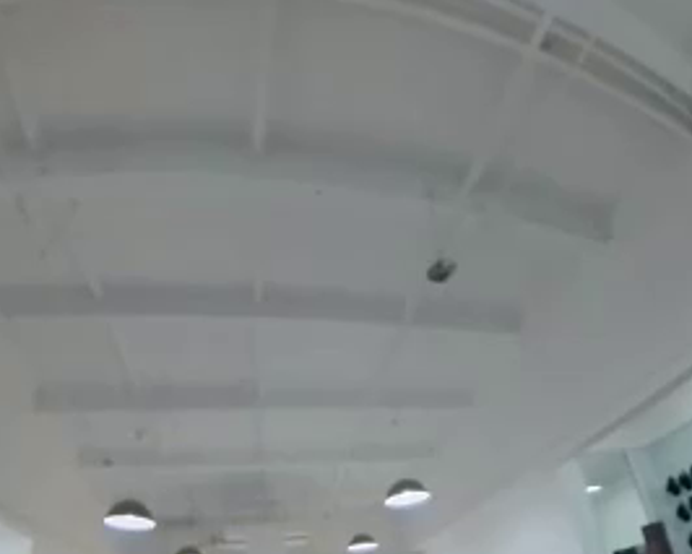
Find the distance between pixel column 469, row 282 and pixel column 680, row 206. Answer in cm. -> 181.9
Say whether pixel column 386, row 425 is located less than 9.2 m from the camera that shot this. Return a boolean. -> true
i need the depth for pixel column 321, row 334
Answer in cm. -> 374.5
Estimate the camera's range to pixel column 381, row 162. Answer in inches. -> 105.3
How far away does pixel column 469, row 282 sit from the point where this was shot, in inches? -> 136.8
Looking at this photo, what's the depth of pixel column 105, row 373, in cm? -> 378.1
